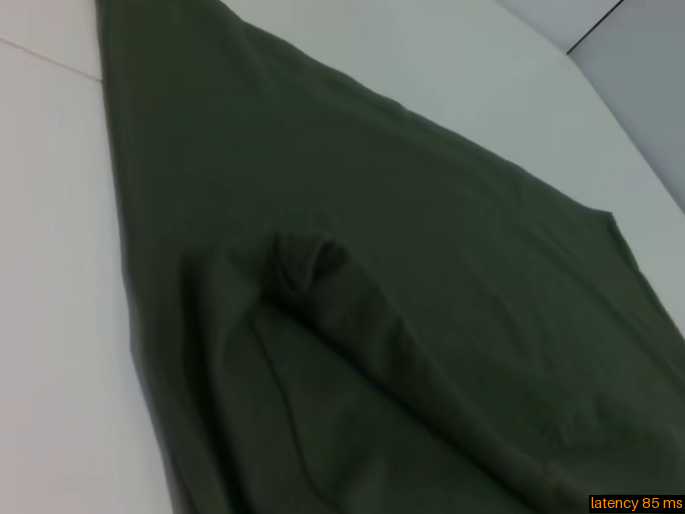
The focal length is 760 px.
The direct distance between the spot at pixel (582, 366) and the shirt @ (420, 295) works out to 13.6 centimeters.
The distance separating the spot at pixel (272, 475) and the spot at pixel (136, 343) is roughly 6.3 centimeters.
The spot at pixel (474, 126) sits 64.9 centimeters from the camera.
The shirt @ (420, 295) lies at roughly 39.3 centimeters from the camera.
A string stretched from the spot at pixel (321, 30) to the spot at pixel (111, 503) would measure 42.0 centimeters.
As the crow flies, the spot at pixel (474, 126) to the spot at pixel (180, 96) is 33.9 centimeters.
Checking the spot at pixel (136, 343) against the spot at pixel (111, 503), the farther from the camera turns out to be the spot at pixel (136, 343).
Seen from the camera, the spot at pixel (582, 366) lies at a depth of 46.5 centimeters.
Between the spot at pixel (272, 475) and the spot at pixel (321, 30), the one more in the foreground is the spot at pixel (272, 475).
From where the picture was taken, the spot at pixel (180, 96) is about 37.0 centimeters away.
